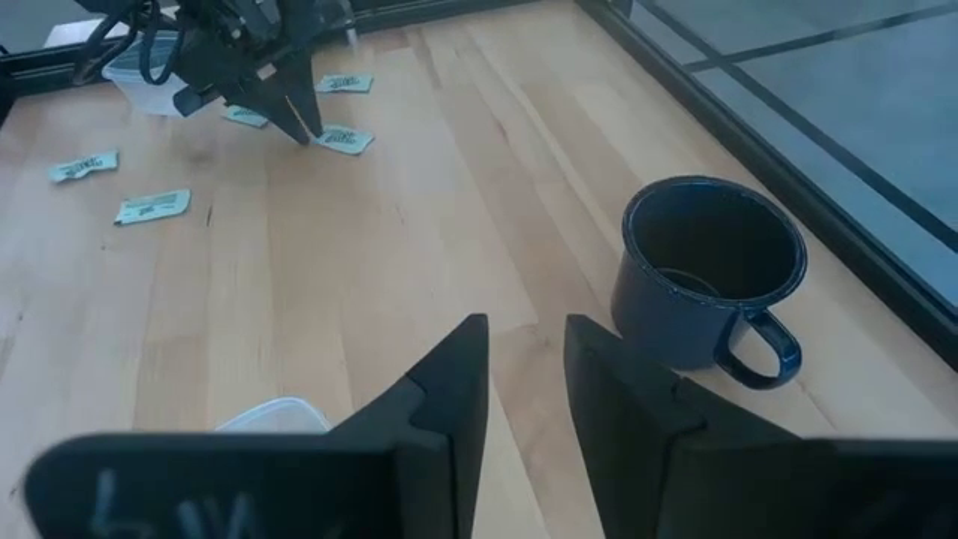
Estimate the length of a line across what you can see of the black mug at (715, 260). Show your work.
Physical size ≈ 12.1 cm
Edge pixels: (701, 368), (726, 182)
Size in pixels = √((726 - 701)² + (368 - 182)²) = 188 px
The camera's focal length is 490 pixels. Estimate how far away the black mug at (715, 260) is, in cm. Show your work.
Distance from the camera = focal length · physical size / size in pixels = 490 · 12.1 / 188 = 31.5 cm
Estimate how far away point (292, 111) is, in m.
0.473
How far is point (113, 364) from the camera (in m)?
0.341
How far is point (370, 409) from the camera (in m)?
0.066
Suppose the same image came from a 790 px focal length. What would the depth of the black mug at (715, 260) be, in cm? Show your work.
Distance from the camera = focal length · physical size / size in pixels = 790 · 12.1 / 188 = 50.8 cm
